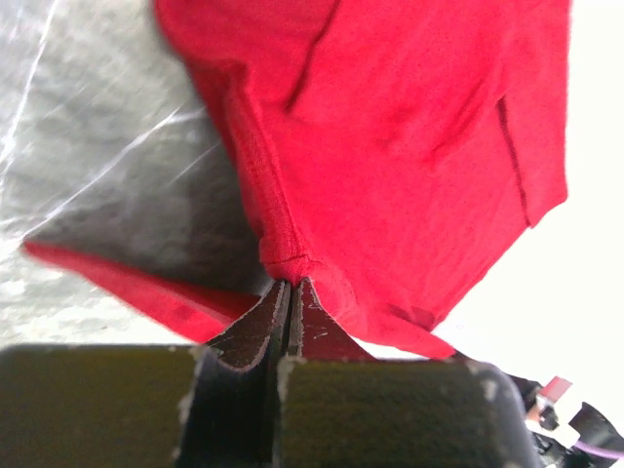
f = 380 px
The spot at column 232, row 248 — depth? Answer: ~268 mm.
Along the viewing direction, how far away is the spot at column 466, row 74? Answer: ~296 mm.
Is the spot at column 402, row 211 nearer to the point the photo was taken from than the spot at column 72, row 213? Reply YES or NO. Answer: NO.
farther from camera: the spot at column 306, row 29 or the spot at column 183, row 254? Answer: The spot at column 183, row 254.
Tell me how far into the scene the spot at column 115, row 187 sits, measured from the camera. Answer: ~195 mm.
